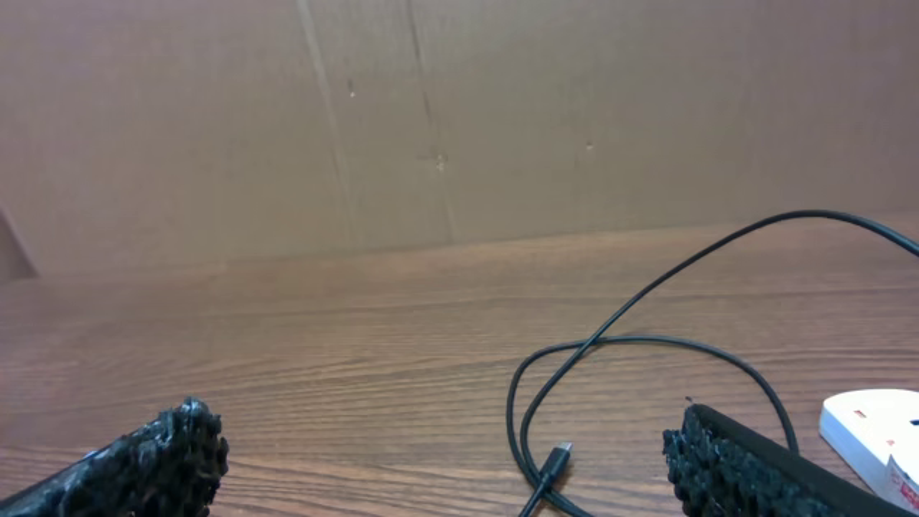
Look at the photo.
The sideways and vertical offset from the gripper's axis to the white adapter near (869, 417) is 23.7 cm right and 12.3 cm down.
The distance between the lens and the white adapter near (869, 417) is 26.5 cm.
